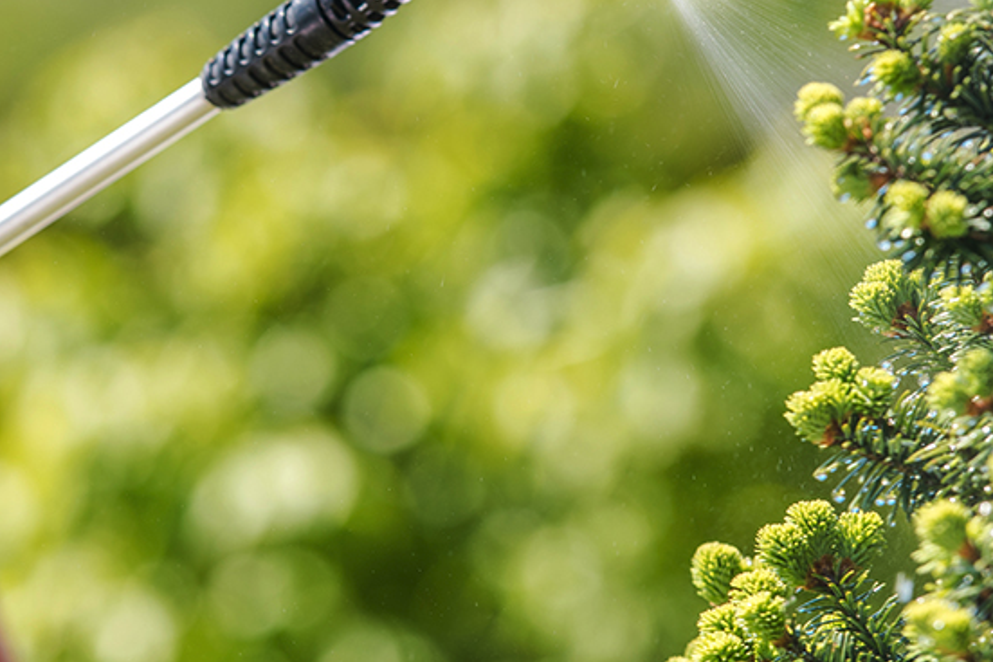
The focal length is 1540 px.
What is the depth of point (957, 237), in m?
0.363
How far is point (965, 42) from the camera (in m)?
0.374
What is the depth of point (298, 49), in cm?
44.8
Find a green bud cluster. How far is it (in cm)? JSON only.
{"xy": [820, 543], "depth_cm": 41.3}
